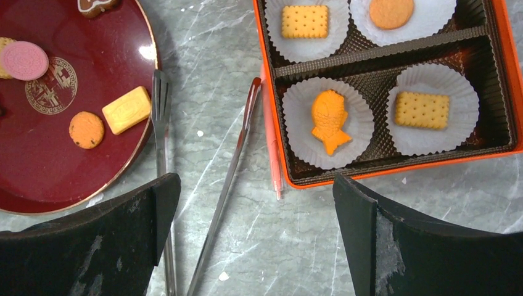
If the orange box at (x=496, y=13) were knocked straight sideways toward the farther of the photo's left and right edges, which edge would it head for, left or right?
left

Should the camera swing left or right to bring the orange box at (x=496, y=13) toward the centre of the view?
right

